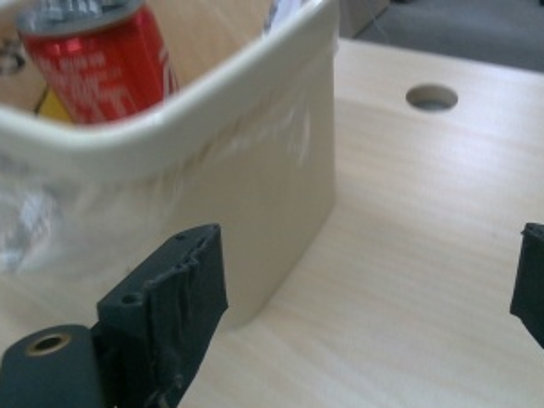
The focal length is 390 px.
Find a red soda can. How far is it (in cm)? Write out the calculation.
Position in the image: (92, 40)
Edge pixels: (43, 75), (158, 29)
Apparent span = sqrt((158 - 43)^2 + (75 - 29)^2) = 124 px
Real span: about 5.4 cm
Distance = focal length * real span / apparent span = 390 * 5.4 / 124 = 17.0 cm
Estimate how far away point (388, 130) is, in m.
0.351
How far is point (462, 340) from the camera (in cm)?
22.1
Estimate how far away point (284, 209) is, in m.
0.226
